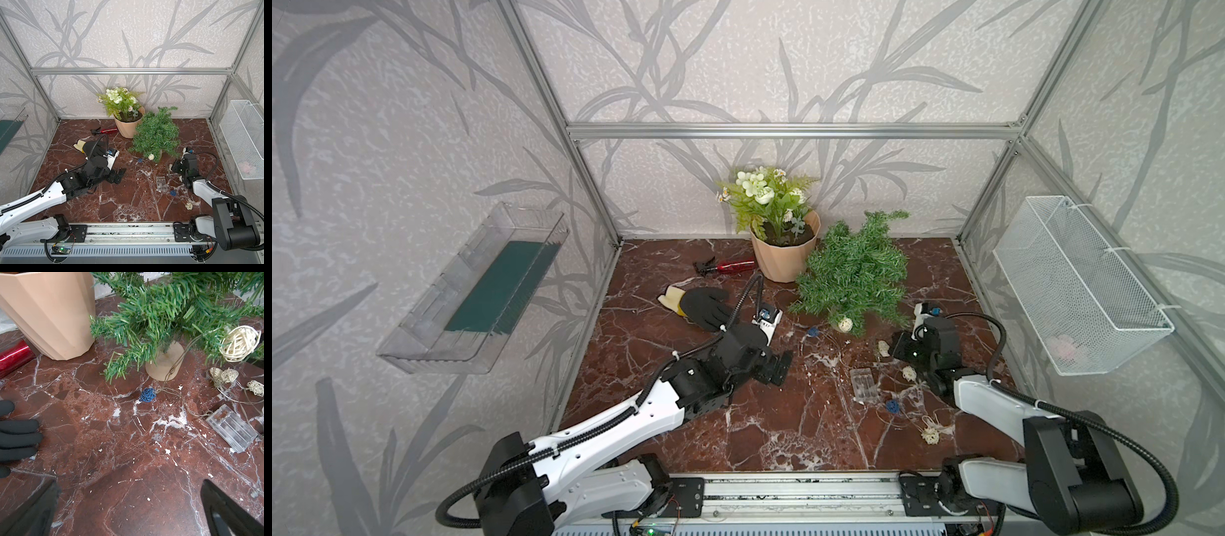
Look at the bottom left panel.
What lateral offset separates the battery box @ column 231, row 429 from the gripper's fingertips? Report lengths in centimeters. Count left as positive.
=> -19.6
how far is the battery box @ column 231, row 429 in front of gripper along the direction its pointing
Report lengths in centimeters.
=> 16.8
